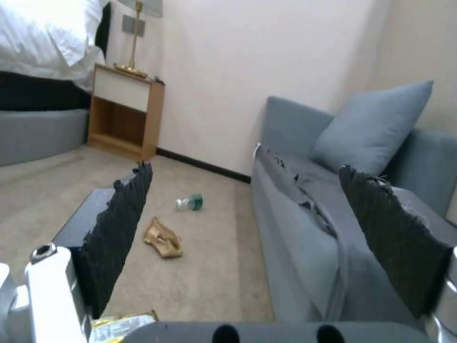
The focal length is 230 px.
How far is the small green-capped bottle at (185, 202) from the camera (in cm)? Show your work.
Actual size ≈ 15.4 cm
Endpoints: (175, 202), (203, 202)
Size in pixels = 203 − 175 = 28 px
Depth = focal length × actual size ÷ size in pixels = 230 × 15.4 ÷ 28 = 126.5 cm
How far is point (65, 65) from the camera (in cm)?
127.2
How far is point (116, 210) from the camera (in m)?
0.079
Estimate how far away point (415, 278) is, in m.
0.080
